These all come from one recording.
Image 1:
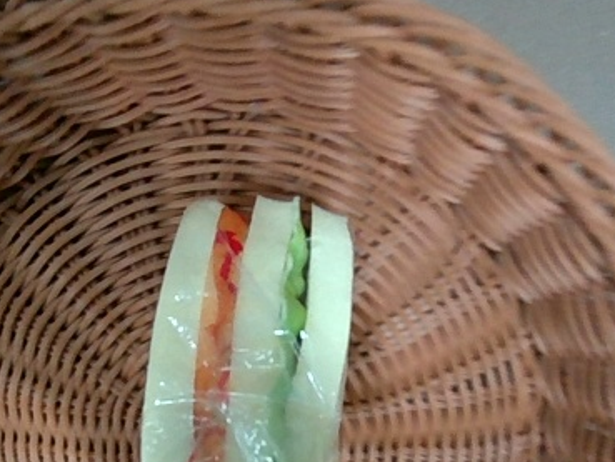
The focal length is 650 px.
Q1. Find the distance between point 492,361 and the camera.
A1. 0.203 metres

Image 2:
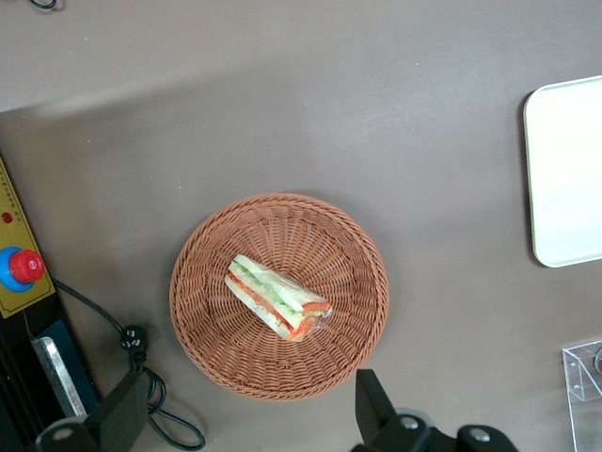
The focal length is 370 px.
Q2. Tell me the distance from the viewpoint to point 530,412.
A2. 0.581 metres

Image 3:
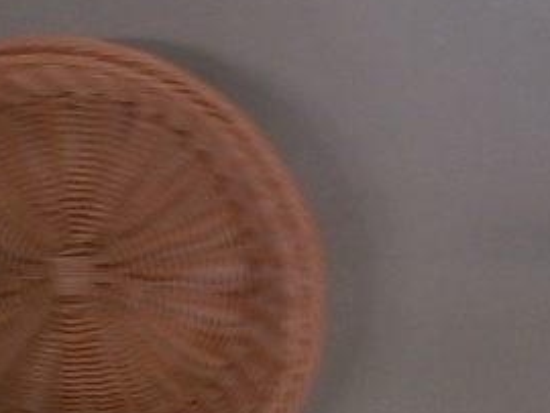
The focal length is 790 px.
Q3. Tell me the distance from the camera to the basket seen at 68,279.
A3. 0.469 metres

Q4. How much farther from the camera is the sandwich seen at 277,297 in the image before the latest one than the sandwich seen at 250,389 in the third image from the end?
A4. 0.298 metres

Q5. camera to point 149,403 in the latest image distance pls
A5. 0.479 metres

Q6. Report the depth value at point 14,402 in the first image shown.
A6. 0.217 metres

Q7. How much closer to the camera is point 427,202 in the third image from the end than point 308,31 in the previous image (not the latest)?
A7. 0.292 metres

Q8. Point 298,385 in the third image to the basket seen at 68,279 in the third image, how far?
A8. 0.148 metres

